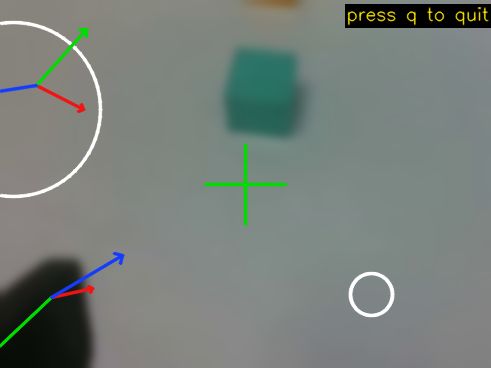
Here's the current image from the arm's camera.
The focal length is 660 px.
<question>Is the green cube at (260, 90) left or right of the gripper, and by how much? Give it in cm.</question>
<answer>Maybe 1.6 cm to the left.</answer>
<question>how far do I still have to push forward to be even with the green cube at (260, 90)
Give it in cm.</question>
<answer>About 28.1 cm, forward only.</answer>
